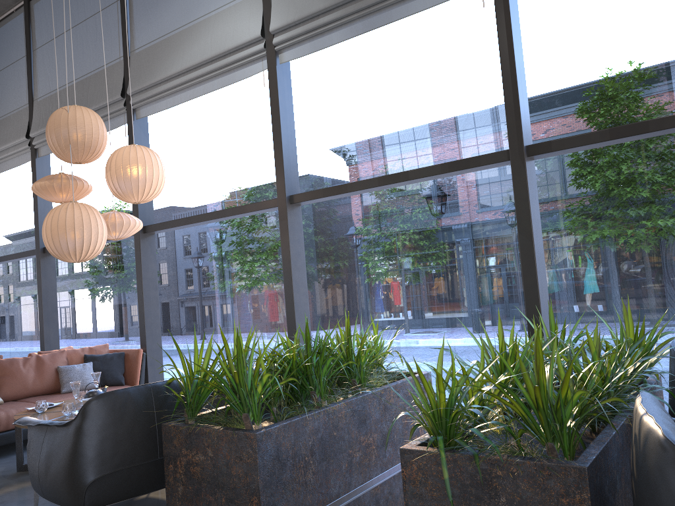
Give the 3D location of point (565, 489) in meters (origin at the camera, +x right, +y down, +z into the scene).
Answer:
(0.75, 0.78, 1.94)

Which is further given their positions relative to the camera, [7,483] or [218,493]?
[7,483]

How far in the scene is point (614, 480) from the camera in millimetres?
2185

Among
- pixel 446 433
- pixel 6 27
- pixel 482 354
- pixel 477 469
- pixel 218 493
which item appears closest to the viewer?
pixel 477 469

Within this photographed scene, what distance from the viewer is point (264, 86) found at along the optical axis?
5.24 metres

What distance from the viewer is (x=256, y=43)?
526cm

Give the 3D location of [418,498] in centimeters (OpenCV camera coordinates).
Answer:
(31, 95, 225)

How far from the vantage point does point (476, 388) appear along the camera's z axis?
2.42m

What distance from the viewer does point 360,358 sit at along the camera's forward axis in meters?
3.70

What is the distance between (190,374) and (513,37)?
2967mm

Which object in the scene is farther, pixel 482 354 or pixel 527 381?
pixel 482 354

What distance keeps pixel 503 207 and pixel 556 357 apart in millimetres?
19930

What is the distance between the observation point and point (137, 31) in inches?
248

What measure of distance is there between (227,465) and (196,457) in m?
0.23

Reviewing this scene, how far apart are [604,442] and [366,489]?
1.66 meters

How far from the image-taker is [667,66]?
706 inches

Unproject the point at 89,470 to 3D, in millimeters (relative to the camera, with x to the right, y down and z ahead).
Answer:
(-1283, 1123, 3023)

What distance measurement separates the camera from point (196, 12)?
18.9 feet

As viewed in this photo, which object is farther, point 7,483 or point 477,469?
point 7,483

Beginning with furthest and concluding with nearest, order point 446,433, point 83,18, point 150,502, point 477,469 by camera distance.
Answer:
point 83,18 → point 150,502 → point 446,433 → point 477,469

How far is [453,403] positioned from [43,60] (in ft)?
23.9

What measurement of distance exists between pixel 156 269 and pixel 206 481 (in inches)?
149

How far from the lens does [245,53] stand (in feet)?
17.4
